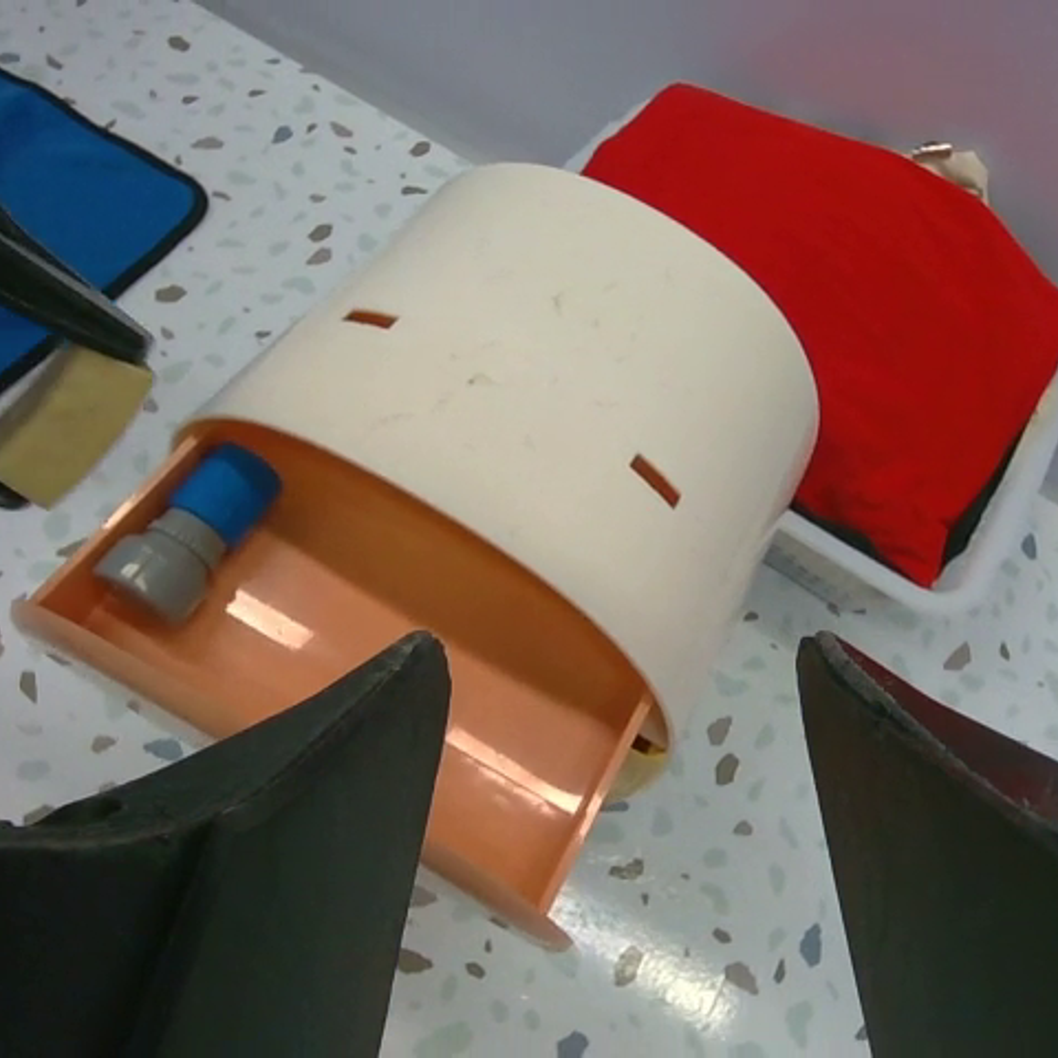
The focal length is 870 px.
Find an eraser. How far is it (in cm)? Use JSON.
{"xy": [67, 426], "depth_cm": 15.1}
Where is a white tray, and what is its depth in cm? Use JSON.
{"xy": [1008, 519], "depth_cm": 49.9}
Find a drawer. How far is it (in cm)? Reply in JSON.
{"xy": [349, 640], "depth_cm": 31.1}
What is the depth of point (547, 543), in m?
0.267
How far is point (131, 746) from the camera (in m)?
0.443
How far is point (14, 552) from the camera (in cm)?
47.4
